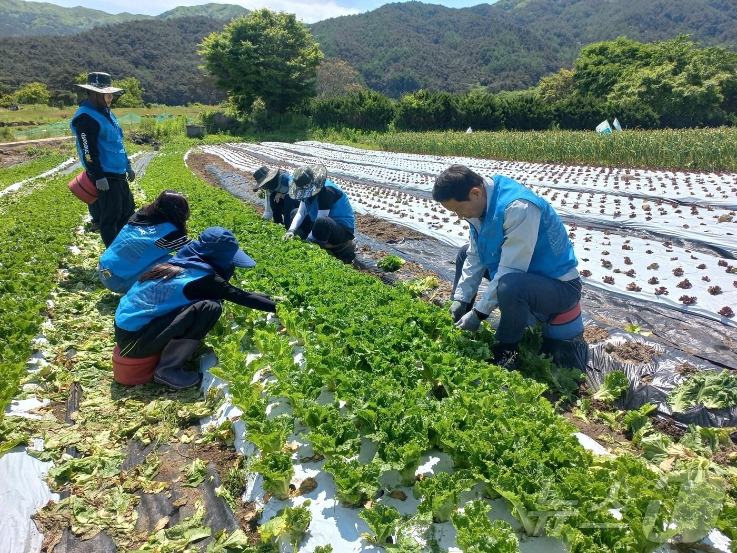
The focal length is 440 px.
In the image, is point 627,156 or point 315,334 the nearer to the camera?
point 315,334

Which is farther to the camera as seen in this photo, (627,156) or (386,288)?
(627,156)

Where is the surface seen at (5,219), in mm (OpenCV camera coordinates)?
(-6402, -1006, 7680)

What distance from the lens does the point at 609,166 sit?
13945mm

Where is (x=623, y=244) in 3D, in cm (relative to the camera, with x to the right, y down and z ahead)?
(360, -46, 616)

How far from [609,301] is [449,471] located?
124 inches

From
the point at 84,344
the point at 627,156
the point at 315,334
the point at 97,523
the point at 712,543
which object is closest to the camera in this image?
the point at 712,543

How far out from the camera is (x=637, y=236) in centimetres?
661

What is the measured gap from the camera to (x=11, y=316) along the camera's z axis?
4109mm

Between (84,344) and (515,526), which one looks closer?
(515,526)

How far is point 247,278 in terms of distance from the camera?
4.87 m

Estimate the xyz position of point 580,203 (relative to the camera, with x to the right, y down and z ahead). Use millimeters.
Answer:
(4278, -1472, 8805)

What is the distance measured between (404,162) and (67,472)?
16242mm

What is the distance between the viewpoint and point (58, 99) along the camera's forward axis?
185 ft

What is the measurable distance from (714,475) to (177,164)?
18.0m

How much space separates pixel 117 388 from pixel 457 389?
2.86 metres

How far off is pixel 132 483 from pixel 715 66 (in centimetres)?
4512

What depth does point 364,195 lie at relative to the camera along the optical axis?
36.1 ft

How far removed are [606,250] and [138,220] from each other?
19.1 feet

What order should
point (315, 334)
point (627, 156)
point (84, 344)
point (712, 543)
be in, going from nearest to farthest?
point (712, 543) < point (315, 334) < point (84, 344) < point (627, 156)

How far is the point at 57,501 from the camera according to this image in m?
2.60

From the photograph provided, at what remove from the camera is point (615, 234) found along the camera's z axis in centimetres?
668

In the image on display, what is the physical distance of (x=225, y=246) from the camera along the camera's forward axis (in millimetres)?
3713
